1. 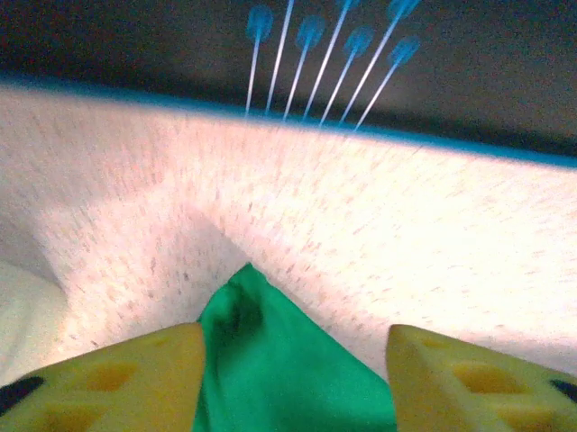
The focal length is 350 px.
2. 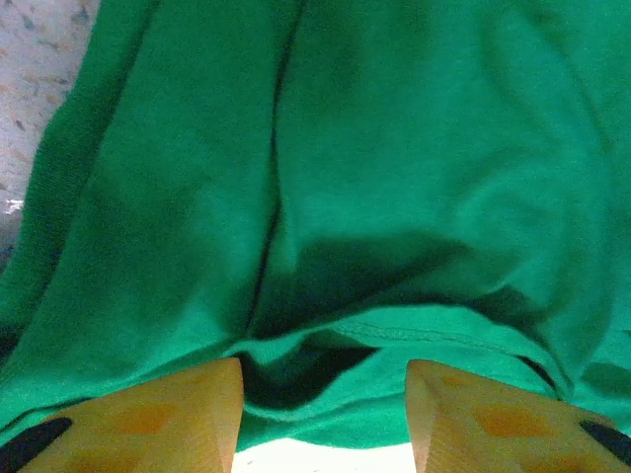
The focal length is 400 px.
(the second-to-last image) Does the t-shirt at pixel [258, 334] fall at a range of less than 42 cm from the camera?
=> yes
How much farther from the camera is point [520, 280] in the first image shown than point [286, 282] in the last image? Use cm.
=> 20.3 cm
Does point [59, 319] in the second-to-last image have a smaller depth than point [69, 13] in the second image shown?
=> no
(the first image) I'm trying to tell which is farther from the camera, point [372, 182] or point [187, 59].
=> point [372, 182]
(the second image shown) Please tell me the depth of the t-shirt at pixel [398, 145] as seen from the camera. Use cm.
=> 10.6 cm
